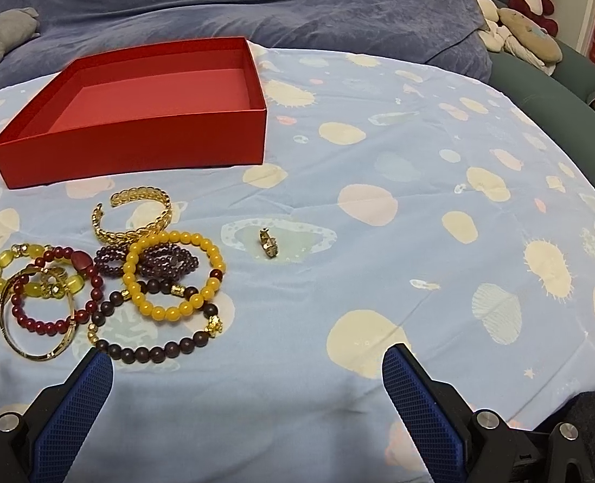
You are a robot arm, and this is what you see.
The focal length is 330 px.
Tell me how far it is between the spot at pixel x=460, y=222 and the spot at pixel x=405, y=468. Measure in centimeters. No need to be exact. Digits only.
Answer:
19
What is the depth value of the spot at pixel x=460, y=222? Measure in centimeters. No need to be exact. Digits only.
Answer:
25
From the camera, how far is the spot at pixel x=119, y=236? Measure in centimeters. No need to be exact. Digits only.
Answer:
18
